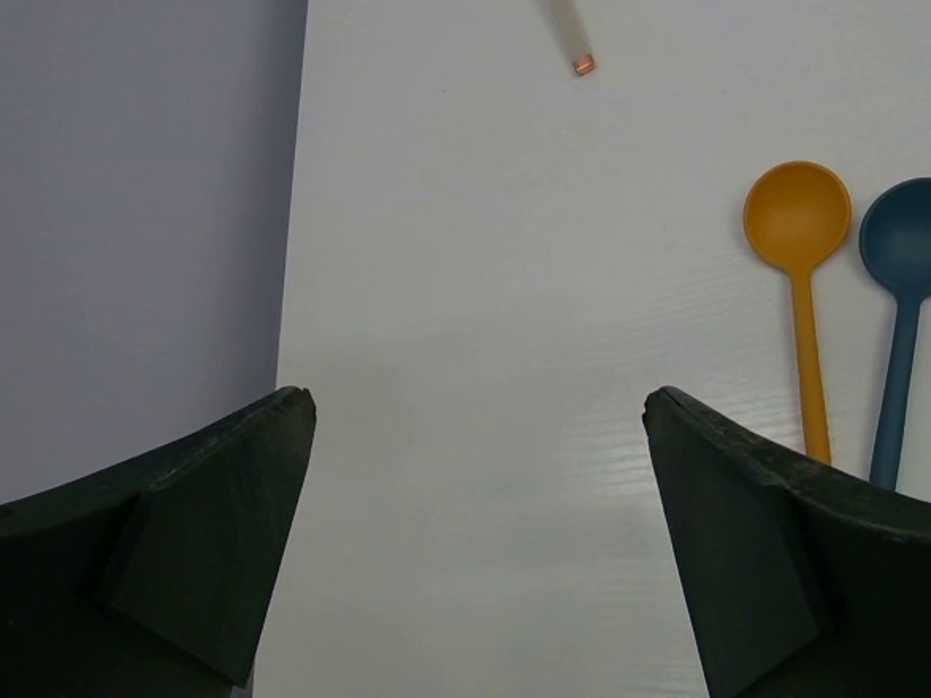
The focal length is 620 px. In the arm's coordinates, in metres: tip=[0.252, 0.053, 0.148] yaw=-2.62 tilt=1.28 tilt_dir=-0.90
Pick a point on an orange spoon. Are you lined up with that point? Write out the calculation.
Orange spoon: pixel (800, 246)
Spot straight below the gripper: (628, 466)
Offset right in the image ≈ 0.082 m
Offset up in the image ≈ 0.084 m
Image right, in the arm's axes = (cos(yaw), sin(yaw)) = (cos(-2.62), sin(-2.62)) = (-0.867, -0.498)
Image up, in the arm's axes = (-sin(yaw), cos(yaw)) = (0.498, -0.867)
Move = offset right × image right + offset up × image up = 0.082 × (-0.867, -0.498) + 0.084 × (0.498, -0.867) = (-0.029, -0.114) m
Goal = tip + move = (0.252, 0.053) + (-0.029, -0.114) = (0.223, -0.061) m
Length of the move = √((-0.029)² + (-0.114)²) = 0.118 m
Lined up (within 0.02 m)? 0.118 ≥ 0.02, so no
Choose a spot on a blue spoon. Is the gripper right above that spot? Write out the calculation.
Blue spoon: pixel (917, 262)
Spot straight below the gripper: (628, 466)
Offset right in the image ≈ 0.121 m
Offset up in the image ≈ 0.069 m
Image right, in the arm's axes = (cos(yaw), sin(yaw)) = (cos(-2.62), sin(-2.62)) = (-0.867, -0.498)
Image up, in the arm's axes = (-sin(yaw), cos(yaw)) = (0.498, -0.867)
Move = offset right × image right + offset up × image up = 0.121 × (-0.867, -0.498) + 0.069 × (0.498, -0.867) = (-0.071, -0.120) m
Goal = tip + move = (0.252, 0.053) + (-0.071, -0.120) = (0.181, -0.067) m
Length of the move = √((-0.071)² + (-0.120)²) = 0.139 m
Lined up (within 0.02 m)? 0.139 ≥ 0.02, so no
